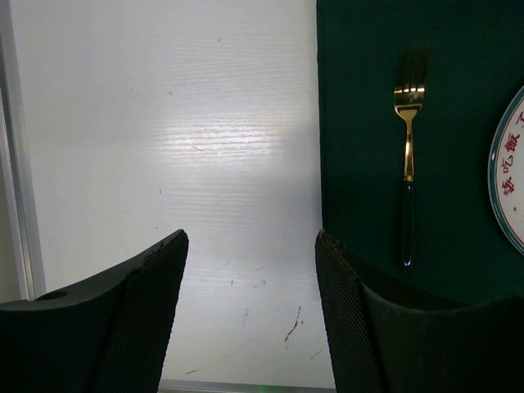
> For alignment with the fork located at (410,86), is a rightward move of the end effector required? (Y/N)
Y
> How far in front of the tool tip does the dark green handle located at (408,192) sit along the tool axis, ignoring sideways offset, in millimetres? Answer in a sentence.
Along where the gripper points, the separation between its tips and the dark green handle located at (408,192) is 101 millimetres.
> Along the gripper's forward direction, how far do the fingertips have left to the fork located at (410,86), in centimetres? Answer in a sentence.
The forward offset of the fork located at (410,86) from the gripper's fingertips along the tool axis is 16.0 centimetres.
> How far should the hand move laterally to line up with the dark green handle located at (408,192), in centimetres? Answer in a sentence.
Laterally, the dark green handle located at (408,192) lies away from the gripper tips by 13.2 centimetres to the right.
